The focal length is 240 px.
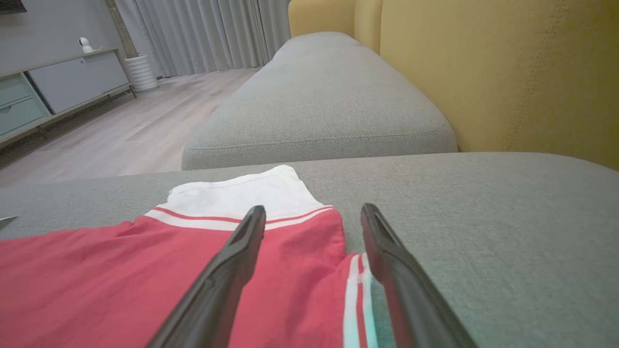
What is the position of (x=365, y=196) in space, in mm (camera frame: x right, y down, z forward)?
(50, 3, 217)

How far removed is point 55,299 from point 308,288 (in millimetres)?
166

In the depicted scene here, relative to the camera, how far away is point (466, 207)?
195mm

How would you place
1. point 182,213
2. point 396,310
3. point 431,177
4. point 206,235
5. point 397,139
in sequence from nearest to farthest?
point 396,310, point 206,235, point 182,213, point 431,177, point 397,139

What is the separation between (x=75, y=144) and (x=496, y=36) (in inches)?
89.36

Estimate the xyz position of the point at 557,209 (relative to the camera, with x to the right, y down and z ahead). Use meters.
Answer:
(0.202, 0.013, 0.187)

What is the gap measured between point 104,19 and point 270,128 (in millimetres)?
3378

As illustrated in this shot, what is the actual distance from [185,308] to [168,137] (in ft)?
5.49

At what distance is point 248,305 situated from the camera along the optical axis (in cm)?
13.2

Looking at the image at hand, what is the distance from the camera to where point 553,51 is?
297mm

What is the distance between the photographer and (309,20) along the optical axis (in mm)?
2243

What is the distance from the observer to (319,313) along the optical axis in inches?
4.88

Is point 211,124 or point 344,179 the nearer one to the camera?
point 344,179

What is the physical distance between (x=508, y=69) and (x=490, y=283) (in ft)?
1.24

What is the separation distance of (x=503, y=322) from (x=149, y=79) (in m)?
3.51

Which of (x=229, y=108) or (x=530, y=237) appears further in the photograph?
(x=229, y=108)

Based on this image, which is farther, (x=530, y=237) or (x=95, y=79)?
(x=95, y=79)

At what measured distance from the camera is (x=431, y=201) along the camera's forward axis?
20.5 centimetres

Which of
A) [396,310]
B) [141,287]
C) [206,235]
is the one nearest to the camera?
[396,310]

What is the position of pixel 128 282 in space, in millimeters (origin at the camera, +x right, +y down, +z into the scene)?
(-118, 58, 152)

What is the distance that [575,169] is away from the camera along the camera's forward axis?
9.57 inches

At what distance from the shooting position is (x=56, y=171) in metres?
1.26

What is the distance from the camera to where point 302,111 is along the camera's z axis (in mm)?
485
